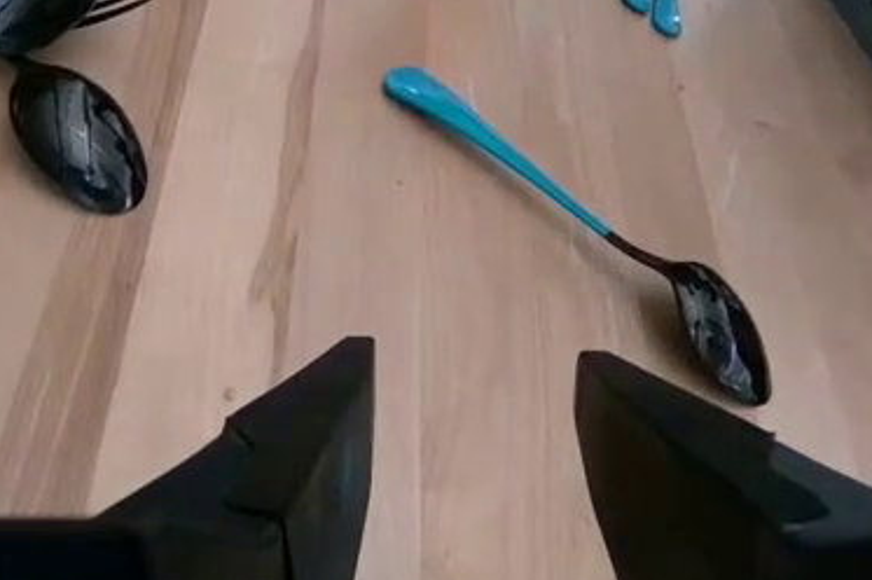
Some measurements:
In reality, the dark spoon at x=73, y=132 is 1.3 inches wide.
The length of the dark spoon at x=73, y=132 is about 2.2 inches.
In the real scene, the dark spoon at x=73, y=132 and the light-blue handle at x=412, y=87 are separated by 5.1 inches, point to point.
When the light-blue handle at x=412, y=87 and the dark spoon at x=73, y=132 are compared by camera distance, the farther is the light-blue handle.
